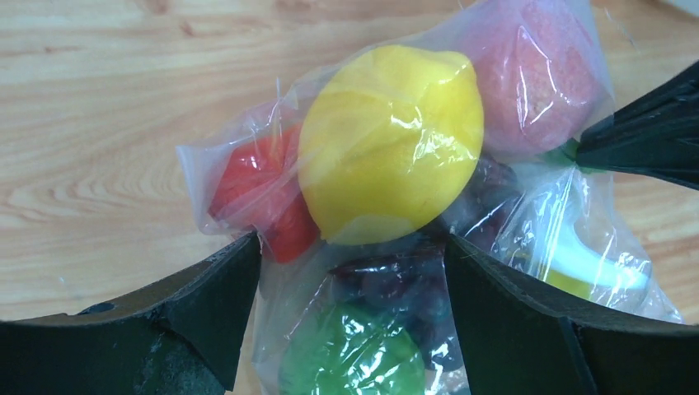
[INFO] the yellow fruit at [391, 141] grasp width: 6.7 cm
